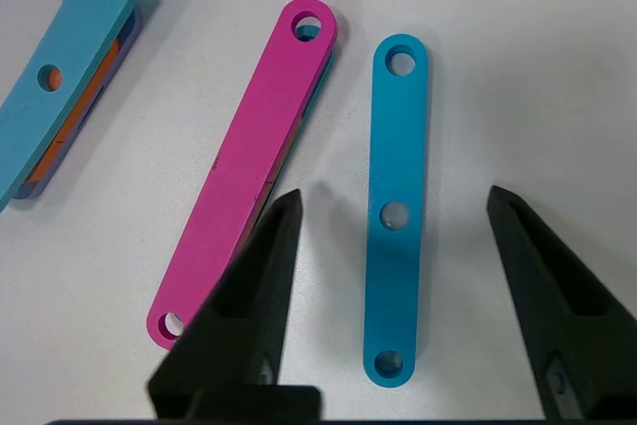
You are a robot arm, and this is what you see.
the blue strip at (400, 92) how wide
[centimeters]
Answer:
1.8
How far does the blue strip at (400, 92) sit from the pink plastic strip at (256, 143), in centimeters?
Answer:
5.0
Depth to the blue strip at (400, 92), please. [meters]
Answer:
0.125
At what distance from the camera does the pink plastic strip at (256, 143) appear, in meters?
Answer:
0.127
